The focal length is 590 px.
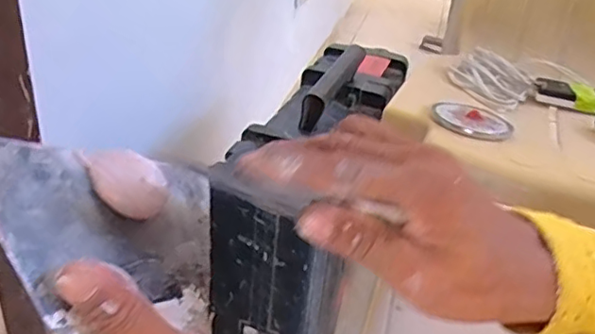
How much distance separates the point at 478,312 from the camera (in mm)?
263

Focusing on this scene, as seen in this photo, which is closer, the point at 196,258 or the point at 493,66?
the point at 196,258

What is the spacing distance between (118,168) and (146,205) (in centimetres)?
2.2

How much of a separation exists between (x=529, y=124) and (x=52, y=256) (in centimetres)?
64.7

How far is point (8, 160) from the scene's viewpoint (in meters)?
0.247

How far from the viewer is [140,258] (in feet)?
0.919

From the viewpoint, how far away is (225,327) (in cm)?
70.1

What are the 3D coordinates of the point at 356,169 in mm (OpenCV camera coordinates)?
(24, 1, 244)

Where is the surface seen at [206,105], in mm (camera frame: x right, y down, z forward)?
(-319, -216, 2058)

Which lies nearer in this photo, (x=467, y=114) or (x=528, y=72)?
(x=467, y=114)

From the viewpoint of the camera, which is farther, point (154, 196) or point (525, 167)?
point (525, 167)

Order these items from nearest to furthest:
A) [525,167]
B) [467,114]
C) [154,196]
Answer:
1. [154,196]
2. [525,167]
3. [467,114]

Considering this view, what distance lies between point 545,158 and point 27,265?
56.4 cm

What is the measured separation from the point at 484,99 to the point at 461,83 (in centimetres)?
4.0

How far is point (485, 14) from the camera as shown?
36.77 inches

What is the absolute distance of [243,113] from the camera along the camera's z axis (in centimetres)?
201.2

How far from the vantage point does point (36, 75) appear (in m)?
1.786

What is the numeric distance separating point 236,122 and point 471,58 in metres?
1.231

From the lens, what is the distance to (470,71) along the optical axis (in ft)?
2.739

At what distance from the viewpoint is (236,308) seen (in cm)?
68.0

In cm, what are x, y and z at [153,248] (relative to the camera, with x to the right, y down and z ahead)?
(-7.1, 4.0, 29.0)

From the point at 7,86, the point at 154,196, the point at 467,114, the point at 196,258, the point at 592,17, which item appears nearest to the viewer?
the point at 154,196

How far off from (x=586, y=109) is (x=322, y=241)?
2.247 feet
